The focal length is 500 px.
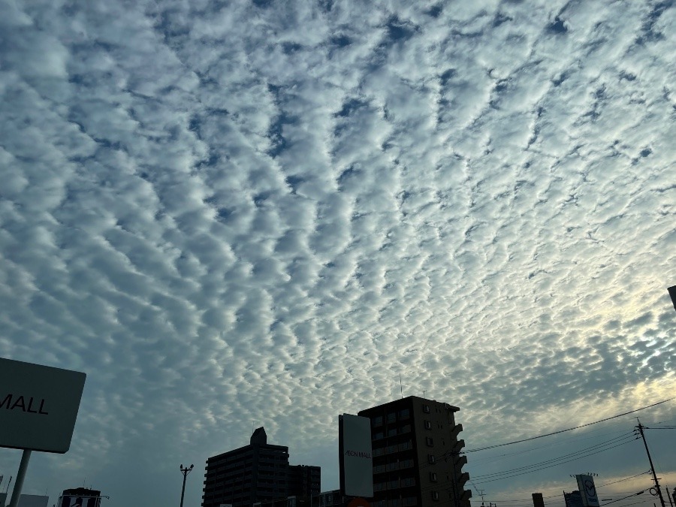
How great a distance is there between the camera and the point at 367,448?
35.9 ft

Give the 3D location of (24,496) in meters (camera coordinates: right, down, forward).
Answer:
(-40.07, 31.00, 64.00)

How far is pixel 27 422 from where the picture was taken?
5.98 meters

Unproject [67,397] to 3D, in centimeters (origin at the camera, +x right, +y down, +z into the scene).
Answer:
(-341, 182, 632)

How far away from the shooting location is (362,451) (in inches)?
423

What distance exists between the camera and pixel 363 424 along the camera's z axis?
36.6ft

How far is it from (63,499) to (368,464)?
4459 centimetres

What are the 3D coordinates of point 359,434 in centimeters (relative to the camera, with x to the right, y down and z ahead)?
(46, 392, 1084)

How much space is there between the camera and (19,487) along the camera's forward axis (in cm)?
583

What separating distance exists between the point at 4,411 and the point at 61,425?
66cm

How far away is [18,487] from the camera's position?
19.0 ft

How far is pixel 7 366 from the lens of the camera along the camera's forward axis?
5.92 m

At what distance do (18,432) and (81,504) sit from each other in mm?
43598

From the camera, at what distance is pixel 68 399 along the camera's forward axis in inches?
249

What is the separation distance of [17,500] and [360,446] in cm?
649

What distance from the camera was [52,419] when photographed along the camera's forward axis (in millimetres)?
6184
